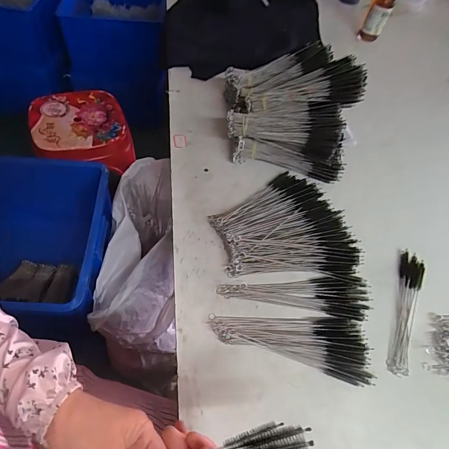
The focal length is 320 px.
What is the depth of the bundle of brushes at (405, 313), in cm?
47.7
